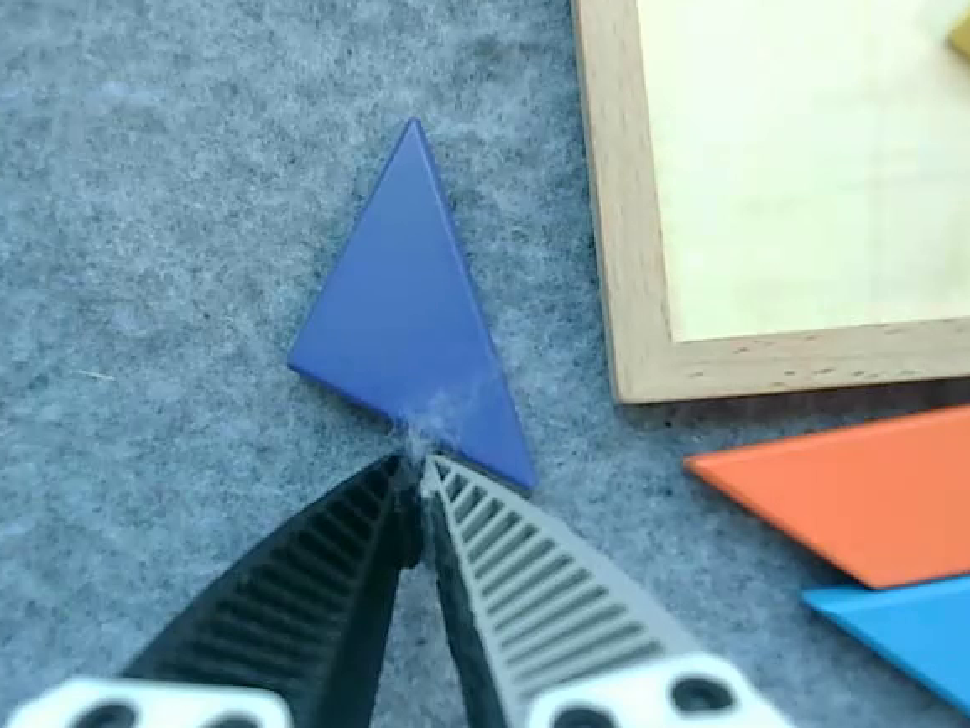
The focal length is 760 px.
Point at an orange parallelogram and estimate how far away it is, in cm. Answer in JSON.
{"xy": [865, 492], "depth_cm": 11.3}
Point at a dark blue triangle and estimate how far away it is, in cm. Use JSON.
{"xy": [401, 314], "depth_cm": 12.2}
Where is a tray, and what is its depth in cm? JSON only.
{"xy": [631, 291], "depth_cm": 12.2}
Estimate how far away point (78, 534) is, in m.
0.131
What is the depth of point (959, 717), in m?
0.121
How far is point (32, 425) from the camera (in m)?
0.133
